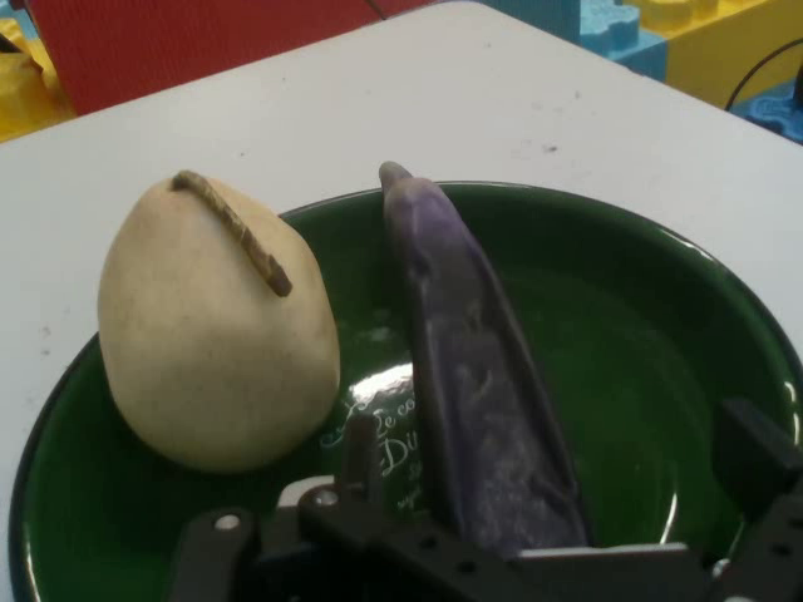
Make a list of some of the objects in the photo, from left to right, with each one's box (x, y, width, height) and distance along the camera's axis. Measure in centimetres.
1. yellow toy block: [0, 19, 73, 123]; 70.8 cm
2. green plate: [10, 183, 792, 419]; 25.8 cm
3. beige pear: [98, 172, 242, 301]; 19.8 cm
4. purple eggplant: [380, 163, 211, 395]; 18.6 cm
5. blue toy block: [580, 0, 87, 82]; 100.9 cm
6. yellow toy block: [661, 0, 142, 107]; 109.7 cm

